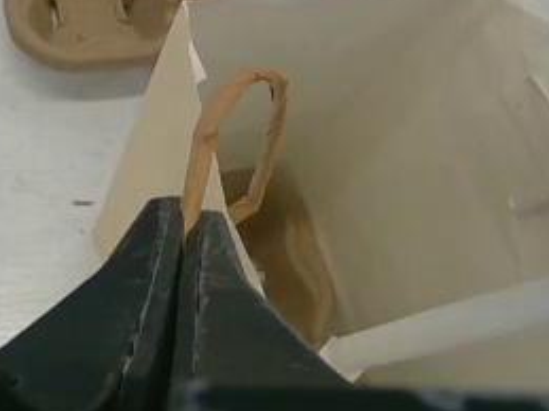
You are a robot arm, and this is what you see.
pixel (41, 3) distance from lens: 18 inches
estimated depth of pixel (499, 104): 12 inches
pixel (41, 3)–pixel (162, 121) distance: 10 inches
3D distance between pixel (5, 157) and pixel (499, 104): 12 inches
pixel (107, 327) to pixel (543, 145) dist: 9 inches
